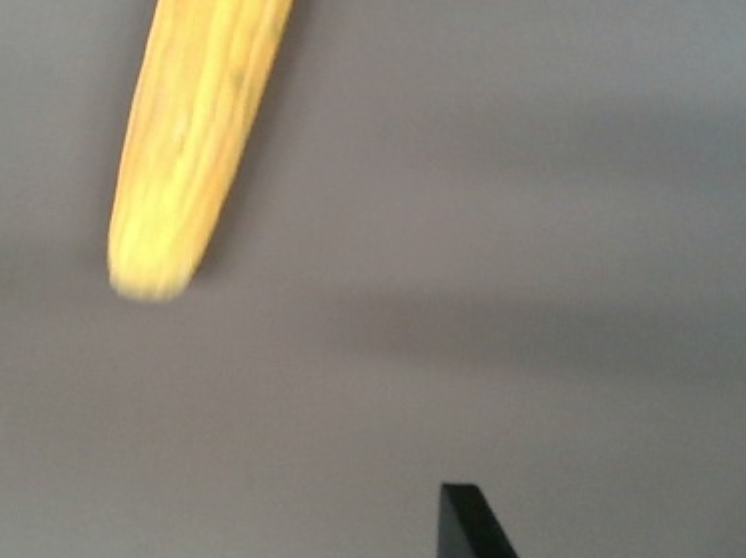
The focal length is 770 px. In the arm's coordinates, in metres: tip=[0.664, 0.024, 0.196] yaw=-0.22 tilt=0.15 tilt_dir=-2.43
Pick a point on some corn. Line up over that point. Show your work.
Corn: at (202, 108)
Spot straight below the gripper: (282, 246)
Gap right in the picture ~ -0.027 m
Gap up in the picture ~ 0.068 m
Picture right, in the arm's axes = (cos(yaw), sin(yaw)) = (cos(-0.22), sin(-0.22)) = (0.976, -0.218)
Picture up, in the arm's axes = (-sin(yaw), cos(yaw)) = (0.218, 0.976)
Move = gap right * picture right + gap up * picture up = -0.027 * (0.976, -0.218) + 0.068 * (0.218, 0.976) = (-0.012, 0.072) m
New position = tip + move = (0.664, 0.024) + (-0.012, 0.072) = (0.652, 0.096) m
Length of the move = sqrt((-0.012)**2 + 0.072**2) = 0.073 m
Lined up before moving (within 0.02 m)? 0.073 >= 0.02, so no
